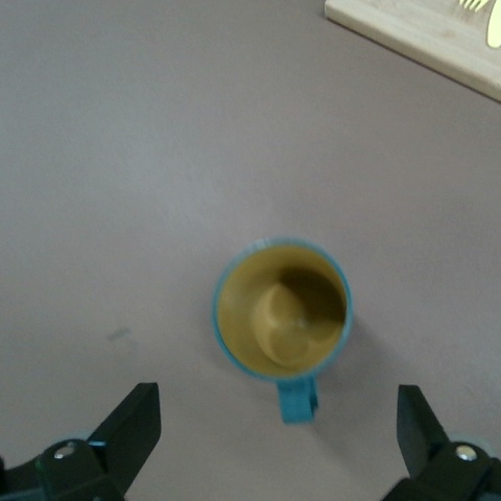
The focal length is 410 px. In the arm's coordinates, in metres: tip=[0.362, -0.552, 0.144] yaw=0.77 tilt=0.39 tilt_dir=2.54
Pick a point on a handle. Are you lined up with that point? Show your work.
Handle: at (296, 394)
Spot straight below the gripper: (296, 398)
Error right in the picture ~ 0.001 m
Error up in the picture ~ 0.002 m
Picture right, in the arm's axes = (cos(yaw), sin(yaw)) = (cos(0.77), sin(0.77)) = (0.718, 0.696)
Picture up, in the arm's axes = (-sin(yaw), cos(yaw)) = (-0.696, 0.718)
Move = error right * picture right + error up * picture up = 0.001 * (0.718, 0.696) + 0.002 * (-0.696, 0.718) = (-0.001, 0.002) m
New position = tip + move = (0.362, -0.552) + (-0.001, 0.002) = (0.361, -0.550) m
Distance to move = sqrt((-0.001)**2 + 0.002**2) = 0.002 m
Lined up (within 0.02 m)? 0.002 < 0.02, so yes
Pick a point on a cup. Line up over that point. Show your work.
Cup: at (283, 297)
Spot straight below the gripper: (296, 398)
Error right in the picture ~ -0.019 m
Error up in the picture ~ 0.074 m
Picture right, in the arm's axes = (cos(yaw), sin(yaw)) = (cos(0.77), sin(0.77)) = (0.718, 0.696)
Picture up, in the arm's axes = (-sin(yaw), cos(yaw)) = (-0.696, 0.718)
Move = error right * picture right + error up * picture up = -0.019 * (0.718, 0.696) + 0.074 * (-0.696, 0.718) = (-0.065, 0.040) m
New position = tip + move = (0.362, -0.552) + (-0.065, 0.040) = (0.297, -0.512) m
Distance to move = sqrt((-0.065)**2 + 0.040**2) = 0.076 m
Lined up to begin with (within 0.02 m)? 0.076 >= 0.02, so no
